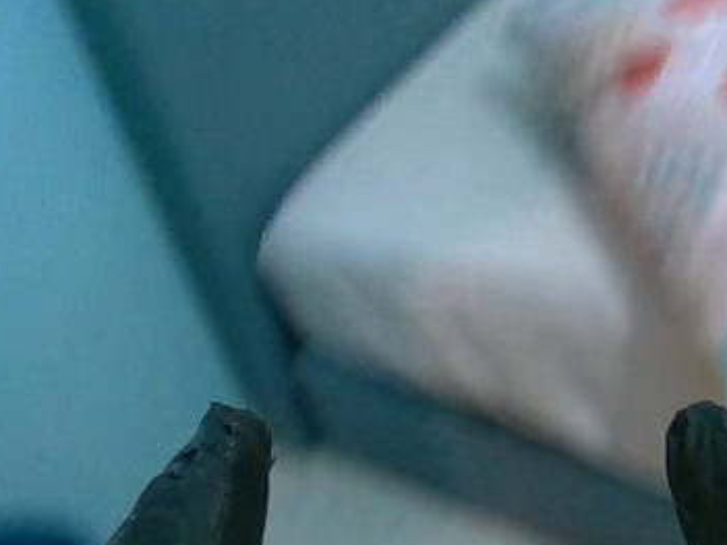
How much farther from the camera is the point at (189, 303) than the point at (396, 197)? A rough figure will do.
around 15 cm
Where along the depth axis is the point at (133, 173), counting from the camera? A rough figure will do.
around 94 cm
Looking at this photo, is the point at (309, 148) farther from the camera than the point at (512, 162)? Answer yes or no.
yes
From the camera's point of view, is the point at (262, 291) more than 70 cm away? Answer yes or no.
yes
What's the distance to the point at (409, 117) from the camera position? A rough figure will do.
around 103 cm
